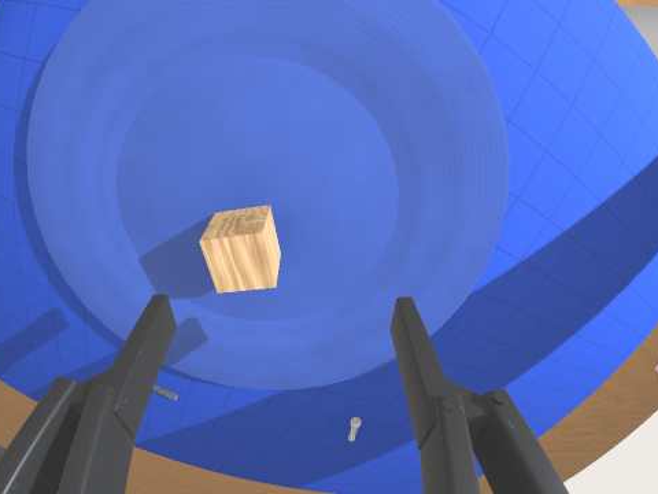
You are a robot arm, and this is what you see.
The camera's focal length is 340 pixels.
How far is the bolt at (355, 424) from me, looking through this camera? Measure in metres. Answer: 0.266
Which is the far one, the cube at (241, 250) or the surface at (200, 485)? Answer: surface at (200, 485)
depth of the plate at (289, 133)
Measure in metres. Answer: 0.148
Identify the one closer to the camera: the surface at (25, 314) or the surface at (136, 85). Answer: surface at (136, 85)
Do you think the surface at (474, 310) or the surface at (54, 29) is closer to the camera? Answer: surface at (54, 29)
